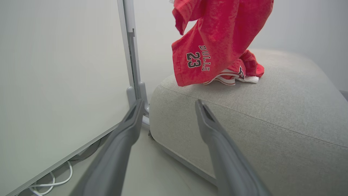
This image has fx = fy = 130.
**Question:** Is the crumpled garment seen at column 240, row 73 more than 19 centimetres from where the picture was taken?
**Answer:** yes

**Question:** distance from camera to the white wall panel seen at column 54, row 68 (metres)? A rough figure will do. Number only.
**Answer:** 0.40

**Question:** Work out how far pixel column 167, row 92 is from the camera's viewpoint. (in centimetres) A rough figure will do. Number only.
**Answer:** 43

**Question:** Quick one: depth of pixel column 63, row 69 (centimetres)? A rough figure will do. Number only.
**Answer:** 42

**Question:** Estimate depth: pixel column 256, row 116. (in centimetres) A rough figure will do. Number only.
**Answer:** 29

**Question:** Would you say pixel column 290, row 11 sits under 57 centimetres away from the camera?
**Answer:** no

